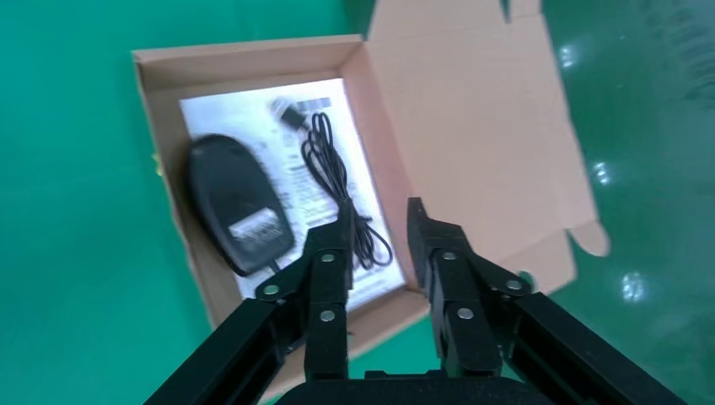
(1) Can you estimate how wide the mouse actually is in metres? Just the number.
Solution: 0.059
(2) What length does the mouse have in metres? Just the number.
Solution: 0.109
